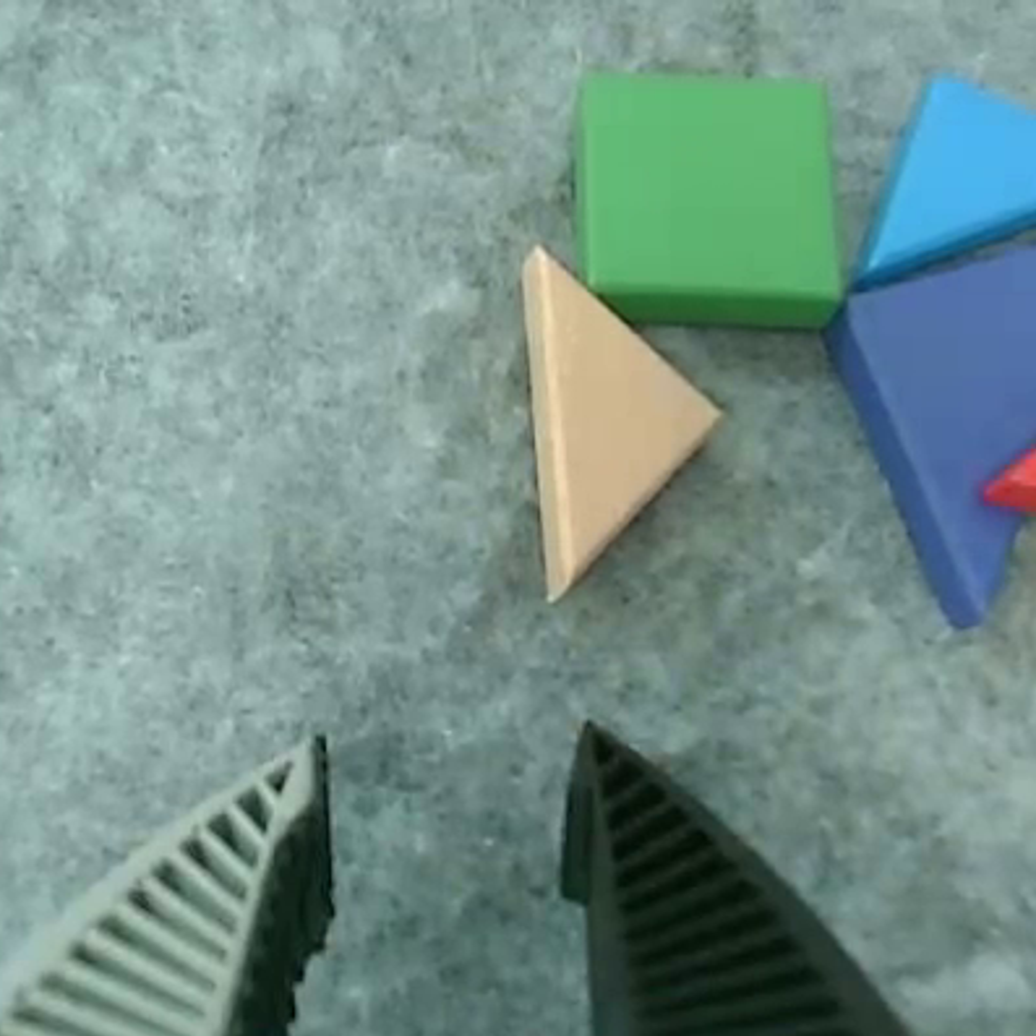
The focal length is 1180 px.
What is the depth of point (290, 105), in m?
0.169
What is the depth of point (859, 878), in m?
0.153
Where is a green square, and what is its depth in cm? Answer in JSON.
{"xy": [703, 197], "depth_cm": 16.2}
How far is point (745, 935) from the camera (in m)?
0.100
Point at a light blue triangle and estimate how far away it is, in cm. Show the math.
Location: (982, 170)
Endpoints: (941, 77), (1001, 239)
Apparent size = √((1001 − 941)² + (239 − 77)²) = 173 px
Actual size ≈ 2.5 cm
Distance = focal length × actual size / apparent size = 1180 × 2.5 / 173 = 17.1 cm
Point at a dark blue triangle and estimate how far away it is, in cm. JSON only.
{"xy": [972, 382], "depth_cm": 16.1}
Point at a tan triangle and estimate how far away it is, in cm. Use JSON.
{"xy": [598, 418], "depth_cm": 15.3}
